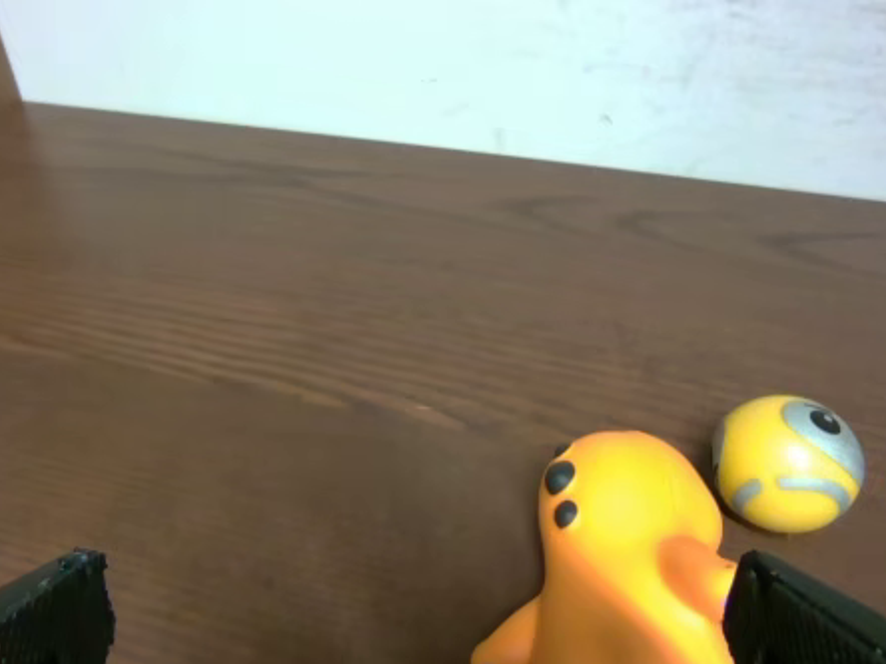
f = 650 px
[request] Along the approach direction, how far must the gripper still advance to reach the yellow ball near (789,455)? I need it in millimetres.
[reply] 141 millimetres
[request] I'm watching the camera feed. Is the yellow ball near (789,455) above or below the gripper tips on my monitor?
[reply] above
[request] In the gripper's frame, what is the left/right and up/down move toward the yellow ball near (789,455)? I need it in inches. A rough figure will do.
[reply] right 6 inches, down 3 inches
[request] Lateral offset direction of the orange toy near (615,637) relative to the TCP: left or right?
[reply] right
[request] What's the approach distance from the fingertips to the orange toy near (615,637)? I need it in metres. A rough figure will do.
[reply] 0.06 metres
